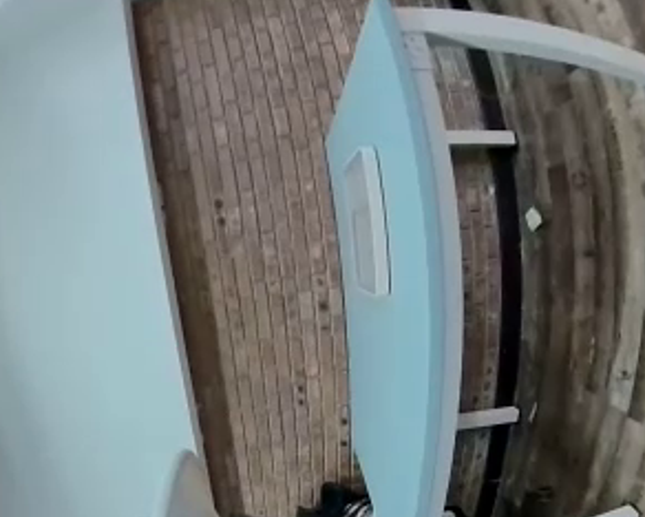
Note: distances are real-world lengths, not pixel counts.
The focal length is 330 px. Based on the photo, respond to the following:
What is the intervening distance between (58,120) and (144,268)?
0.762 meters

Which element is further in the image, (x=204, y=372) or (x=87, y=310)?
(x=204, y=372)

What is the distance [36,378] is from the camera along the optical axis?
3.601 ft

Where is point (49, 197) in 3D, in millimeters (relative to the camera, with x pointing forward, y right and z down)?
(1117, -1095, -327)

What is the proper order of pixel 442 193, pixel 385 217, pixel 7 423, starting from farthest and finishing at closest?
pixel 7 423
pixel 385 217
pixel 442 193

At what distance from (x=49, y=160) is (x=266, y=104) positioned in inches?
36.37

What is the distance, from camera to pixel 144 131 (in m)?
1.186

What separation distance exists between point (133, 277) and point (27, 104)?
957mm

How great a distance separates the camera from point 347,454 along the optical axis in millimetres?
1385

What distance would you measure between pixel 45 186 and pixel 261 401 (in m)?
1.342

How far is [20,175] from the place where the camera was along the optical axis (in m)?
1.098

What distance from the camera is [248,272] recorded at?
134.3 cm

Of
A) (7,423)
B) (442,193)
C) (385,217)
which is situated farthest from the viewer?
(7,423)

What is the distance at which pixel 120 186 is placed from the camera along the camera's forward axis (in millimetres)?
1152

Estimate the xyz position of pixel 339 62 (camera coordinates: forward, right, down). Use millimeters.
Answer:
(1369, 98, -789)

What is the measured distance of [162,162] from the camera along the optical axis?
1.305m

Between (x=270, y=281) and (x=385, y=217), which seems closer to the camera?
(x=385, y=217)

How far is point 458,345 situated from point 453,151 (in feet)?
3.408

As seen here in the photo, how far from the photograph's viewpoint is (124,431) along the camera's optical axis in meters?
1.153

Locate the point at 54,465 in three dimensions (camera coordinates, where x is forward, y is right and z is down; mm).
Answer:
(1101, -1341, 1022)

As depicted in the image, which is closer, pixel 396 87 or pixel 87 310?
pixel 396 87

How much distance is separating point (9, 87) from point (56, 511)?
2.304m

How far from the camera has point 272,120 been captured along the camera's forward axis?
1.347m
